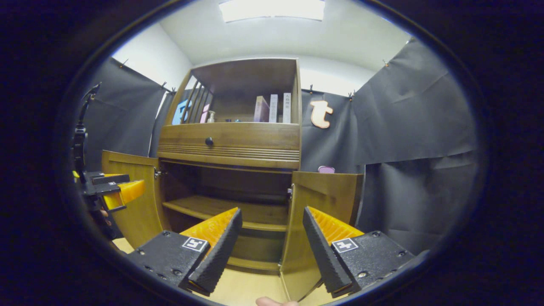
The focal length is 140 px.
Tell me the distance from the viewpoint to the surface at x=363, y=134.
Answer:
33.0 in
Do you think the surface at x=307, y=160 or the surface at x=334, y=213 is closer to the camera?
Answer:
the surface at x=334, y=213
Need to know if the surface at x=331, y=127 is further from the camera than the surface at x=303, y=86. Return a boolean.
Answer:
false
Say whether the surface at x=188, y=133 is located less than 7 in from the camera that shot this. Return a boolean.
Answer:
false
